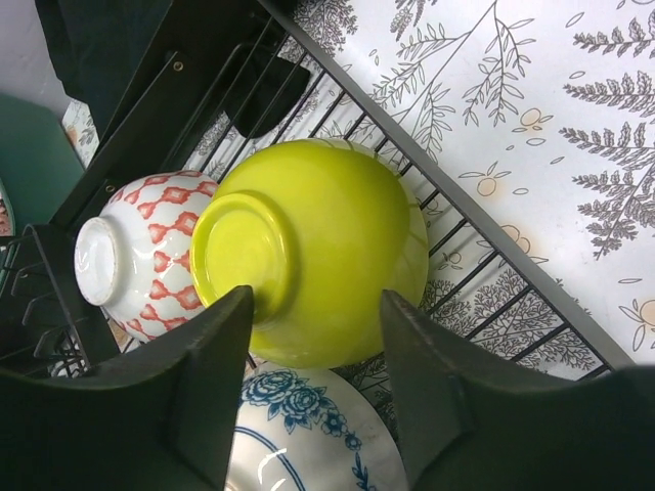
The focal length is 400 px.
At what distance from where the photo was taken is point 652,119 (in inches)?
5.82

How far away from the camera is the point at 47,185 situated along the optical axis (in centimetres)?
34.5

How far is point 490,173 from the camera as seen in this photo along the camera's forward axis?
181 mm

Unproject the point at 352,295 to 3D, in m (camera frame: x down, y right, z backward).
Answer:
(0.016, 0.012, -0.141)

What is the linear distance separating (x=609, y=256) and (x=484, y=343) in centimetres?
6.2

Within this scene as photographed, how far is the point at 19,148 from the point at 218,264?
0.317 metres

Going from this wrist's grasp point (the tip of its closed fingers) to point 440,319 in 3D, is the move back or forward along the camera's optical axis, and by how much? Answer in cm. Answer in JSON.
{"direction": "forward", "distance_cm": 4.5}

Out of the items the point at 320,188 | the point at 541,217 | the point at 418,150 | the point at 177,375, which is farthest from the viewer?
the point at 418,150

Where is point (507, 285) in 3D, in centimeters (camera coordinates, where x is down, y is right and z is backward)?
(1.6, 8.3, -17.7)

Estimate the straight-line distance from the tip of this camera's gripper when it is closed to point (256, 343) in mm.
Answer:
32

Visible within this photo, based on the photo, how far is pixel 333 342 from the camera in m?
0.147

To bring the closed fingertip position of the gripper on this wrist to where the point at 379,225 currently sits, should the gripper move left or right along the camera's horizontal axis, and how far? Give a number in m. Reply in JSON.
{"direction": "right", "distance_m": 0.023}

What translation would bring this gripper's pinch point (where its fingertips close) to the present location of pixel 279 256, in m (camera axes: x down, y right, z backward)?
(-0.016, -0.012, 0.012)

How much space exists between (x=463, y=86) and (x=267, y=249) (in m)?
0.124

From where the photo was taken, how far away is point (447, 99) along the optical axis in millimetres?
192

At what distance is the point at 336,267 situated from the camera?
140 millimetres

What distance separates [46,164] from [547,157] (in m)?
0.401

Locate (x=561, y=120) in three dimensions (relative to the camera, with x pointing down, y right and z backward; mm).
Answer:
(-53, 100, -165)

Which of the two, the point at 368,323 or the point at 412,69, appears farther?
the point at 412,69

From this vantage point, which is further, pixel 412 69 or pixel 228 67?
pixel 228 67

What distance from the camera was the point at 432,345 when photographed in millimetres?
90

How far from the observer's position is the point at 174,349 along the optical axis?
0.290 feet

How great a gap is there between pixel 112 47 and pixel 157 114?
104 mm

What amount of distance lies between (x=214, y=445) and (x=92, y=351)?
145mm

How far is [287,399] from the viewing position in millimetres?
179

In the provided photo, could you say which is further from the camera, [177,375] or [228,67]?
[228,67]

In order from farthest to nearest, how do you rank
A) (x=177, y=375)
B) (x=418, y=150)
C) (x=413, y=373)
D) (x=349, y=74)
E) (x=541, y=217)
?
1. (x=349, y=74)
2. (x=418, y=150)
3. (x=541, y=217)
4. (x=413, y=373)
5. (x=177, y=375)
